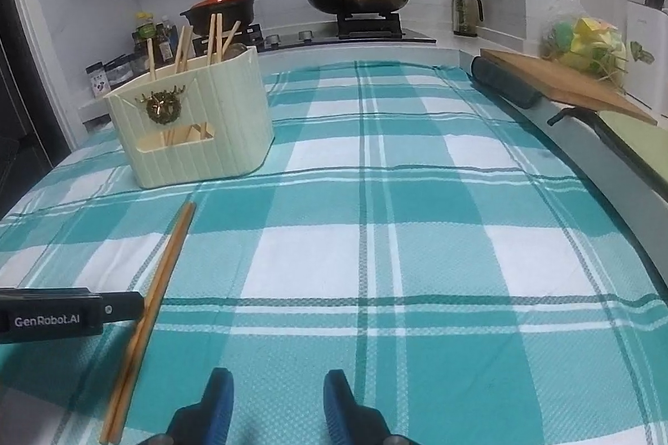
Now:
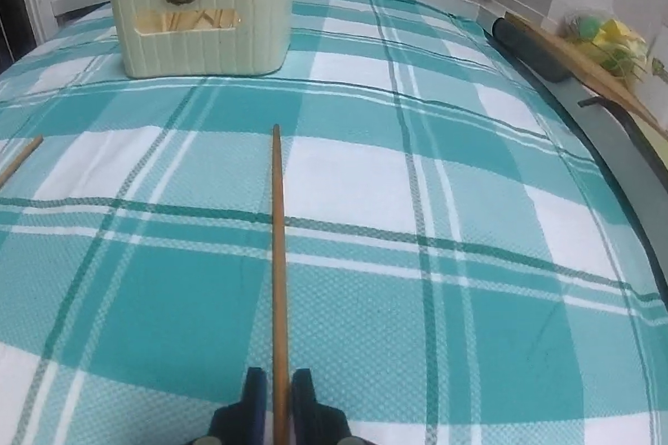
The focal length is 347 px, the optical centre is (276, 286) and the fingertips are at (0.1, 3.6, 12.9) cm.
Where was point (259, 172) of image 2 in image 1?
[231, 264]
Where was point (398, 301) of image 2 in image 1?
[332, 356]
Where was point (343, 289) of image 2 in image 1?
[285, 351]
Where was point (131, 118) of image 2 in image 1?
[140, 226]
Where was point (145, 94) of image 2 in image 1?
[153, 203]
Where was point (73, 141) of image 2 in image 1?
[97, 247]
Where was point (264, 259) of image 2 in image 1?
[227, 334]
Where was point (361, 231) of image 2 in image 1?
[307, 302]
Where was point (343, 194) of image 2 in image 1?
[296, 273]
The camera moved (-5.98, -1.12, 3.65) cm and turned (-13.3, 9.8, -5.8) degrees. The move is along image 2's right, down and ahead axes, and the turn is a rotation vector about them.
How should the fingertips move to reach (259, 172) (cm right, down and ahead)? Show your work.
Match in image 1: (231, 264)
Lens distortion: small
With the camera's turn undone = (231, 264) rotated by (13.3, -9.8, 5.8) degrees = (172, 170)
Disparity in x = 172 - 259 = -87 px
Pixels from centre = 172 - 276 = -104 px
Depth = (focal length * move right - pixels from centre * move ahead) / disparity = (347 * (-5.98) - (-104) * 3.65) / (-87) = (-2075.06 - (-379.6)) / (-87) = -1695.46 / (-87) = 19.5 cm
Right of the camera ~ -1.0 cm
Down from the camera ~ -6.7 cm
From the fingertips = (right, down, depth) - fingertips = (-1.0, -6.7, 19.5) - (0.1, 3.6, 12.9) = (-1.1, -10.3, 6.6) cm
Between the fingers? no
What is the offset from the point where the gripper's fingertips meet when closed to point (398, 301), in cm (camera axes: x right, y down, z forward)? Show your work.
Match in image 1: (332, 356)
Lens distortion: small
With the camera's turn undone = (332, 356) rotated by (13.3, -9.8, 5.8) degrees = (268, 276)
Disparity in x = 268 - 398 = -130 px
Pixels from centre = 268 - 276 = -8 px
Depth = (focal length * move right - pixels from centre * move ahead) / disparity = (347 * (-5.98) - (-8) * 3.65) / (-130) = (-2075.06 - (-29.2)) / (-130) = -2045.86 / (-130) = 15.7 cm
Right of the camera ~ 5.8 cm
Down from the camera ~ 0.7 cm
From the fingertips = (right, down, depth) - fingertips = (5.8, 0.7, 15.7) - (0.1, 3.6, 12.9) = (5.7, -2.9, 2.8) cm
Between the fingers? no
